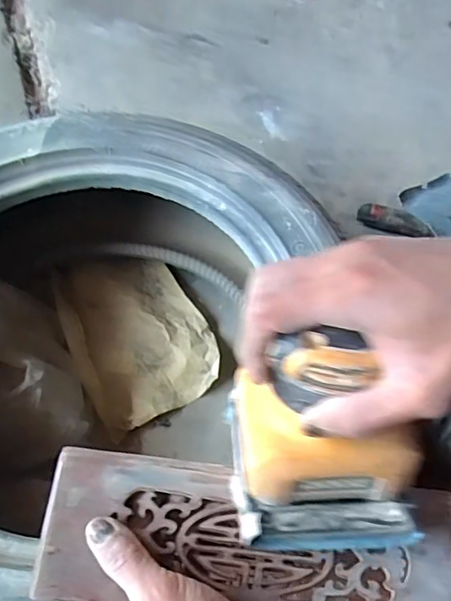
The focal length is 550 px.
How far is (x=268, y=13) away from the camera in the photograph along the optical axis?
1124 mm

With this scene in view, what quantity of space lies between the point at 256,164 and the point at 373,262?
16.57 inches

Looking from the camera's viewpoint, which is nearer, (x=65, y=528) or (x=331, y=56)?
(x=65, y=528)

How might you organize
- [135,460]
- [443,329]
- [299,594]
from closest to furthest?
[443,329], [299,594], [135,460]

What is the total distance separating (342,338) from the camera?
0.871ft

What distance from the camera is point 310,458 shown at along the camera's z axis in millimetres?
290

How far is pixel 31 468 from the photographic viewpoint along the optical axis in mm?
651

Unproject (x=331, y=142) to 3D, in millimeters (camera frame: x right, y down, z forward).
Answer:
(177, -261, 959)

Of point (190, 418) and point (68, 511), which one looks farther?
point (190, 418)

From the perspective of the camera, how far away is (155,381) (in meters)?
0.73

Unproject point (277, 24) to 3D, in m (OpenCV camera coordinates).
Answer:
(0.098, -0.520, 1.107)

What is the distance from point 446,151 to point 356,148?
0.15 meters

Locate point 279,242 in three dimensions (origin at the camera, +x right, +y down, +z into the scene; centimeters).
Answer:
(5.7, -6.0, 60.7)

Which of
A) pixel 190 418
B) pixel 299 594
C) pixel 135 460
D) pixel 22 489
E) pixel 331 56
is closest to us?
pixel 299 594

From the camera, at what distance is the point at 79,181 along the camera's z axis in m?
0.67

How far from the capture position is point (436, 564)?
32.5cm

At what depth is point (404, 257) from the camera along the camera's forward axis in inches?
10.19

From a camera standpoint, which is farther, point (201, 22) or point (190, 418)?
point (201, 22)

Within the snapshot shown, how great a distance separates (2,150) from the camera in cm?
65.2

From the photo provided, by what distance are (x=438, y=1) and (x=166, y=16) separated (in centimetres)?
54.0

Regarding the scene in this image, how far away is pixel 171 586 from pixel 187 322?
49.3 cm

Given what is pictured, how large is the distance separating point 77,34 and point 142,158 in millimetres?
556

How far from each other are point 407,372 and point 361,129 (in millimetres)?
814
